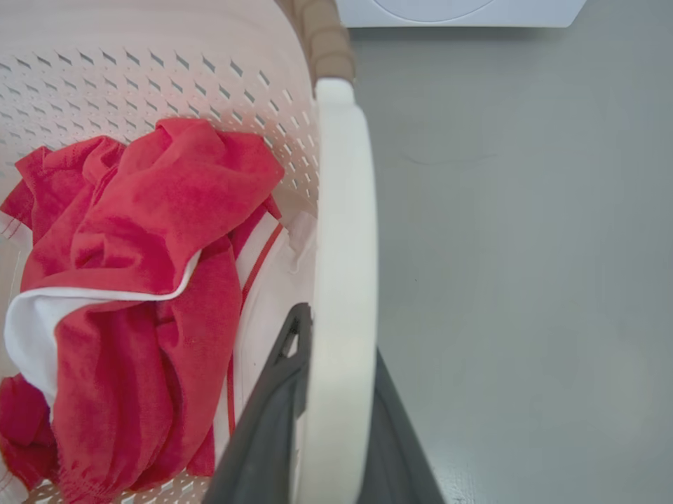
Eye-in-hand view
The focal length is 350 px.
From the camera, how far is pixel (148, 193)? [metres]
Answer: 0.123m
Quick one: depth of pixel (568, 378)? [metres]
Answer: 0.199m
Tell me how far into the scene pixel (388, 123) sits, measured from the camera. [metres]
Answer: 0.226m
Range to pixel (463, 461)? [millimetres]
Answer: 200mm
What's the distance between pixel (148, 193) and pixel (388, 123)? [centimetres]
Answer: 15.8cm
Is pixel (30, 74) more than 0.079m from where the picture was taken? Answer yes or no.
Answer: Yes
